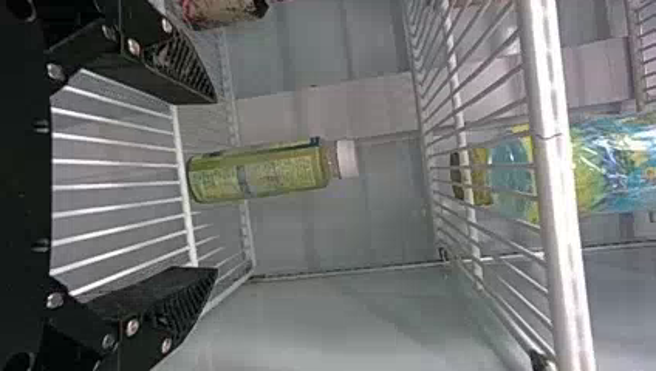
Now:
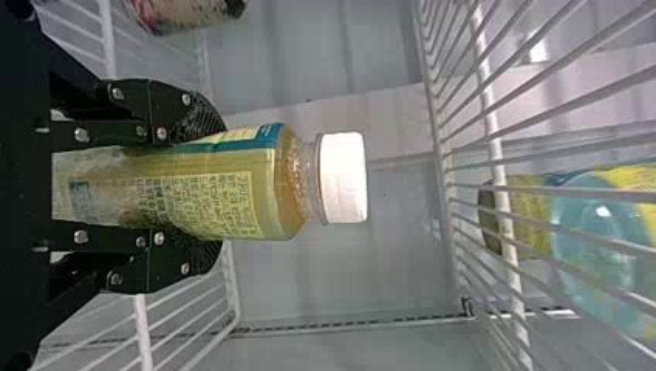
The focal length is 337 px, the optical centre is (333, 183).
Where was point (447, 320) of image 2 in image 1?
[428, 265]
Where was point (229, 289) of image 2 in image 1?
[247, 243]
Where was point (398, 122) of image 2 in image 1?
[389, 105]
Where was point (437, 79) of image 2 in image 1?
[421, 69]
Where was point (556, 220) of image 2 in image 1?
[490, 161]
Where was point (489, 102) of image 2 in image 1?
[455, 86]
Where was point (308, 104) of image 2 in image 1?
[314, 89]
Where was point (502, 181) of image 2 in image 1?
[463, 143]
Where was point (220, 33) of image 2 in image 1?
[238, 26]
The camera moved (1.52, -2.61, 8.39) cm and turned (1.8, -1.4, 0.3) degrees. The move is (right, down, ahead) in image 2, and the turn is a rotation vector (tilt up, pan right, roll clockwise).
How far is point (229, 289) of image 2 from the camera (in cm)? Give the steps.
Same point in image 1: (247, 243)
Lens distortion: small
Corrected for the turn = (247, 243) rotated by (-1.8, 1.4, -0.3) degrees = (256, 254)
Shift in y = 254 − 289 = -35 px
Pixels from centre = 254 − 183 = 71 px
Depth = (focal length × move down − pixels from centre × move ahead) ÷ shift = (337 × (-2.61) − 71 × 8.39) ÷ (-35) = (-879.57 − 595.69) ÷ (-35) = -1475.26 ÷ (-35) = 42.2 cm
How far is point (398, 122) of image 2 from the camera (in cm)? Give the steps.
Same point in image 1: (389, 105)
Lens distortion: small
Corrected for the turn = (389, 105) rotated by (-1.8, 1.4, -0.3) degrees = (397, 115)
Shift in y = 115 − 122 = -7 px, too small to triangulate
Depth by eye ≈ 40.1 cm
